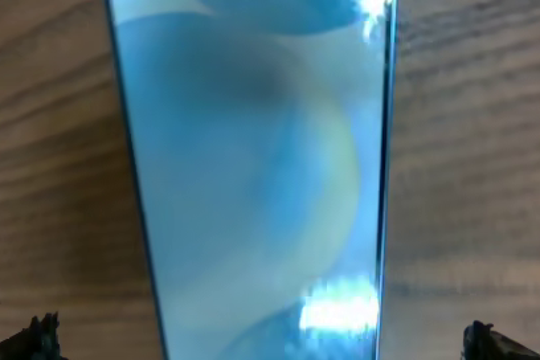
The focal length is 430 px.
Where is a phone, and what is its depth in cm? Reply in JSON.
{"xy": [256, 43], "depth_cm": 11.3}
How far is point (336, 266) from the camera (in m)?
0.135
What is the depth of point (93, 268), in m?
0.153
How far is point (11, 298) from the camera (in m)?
0.161
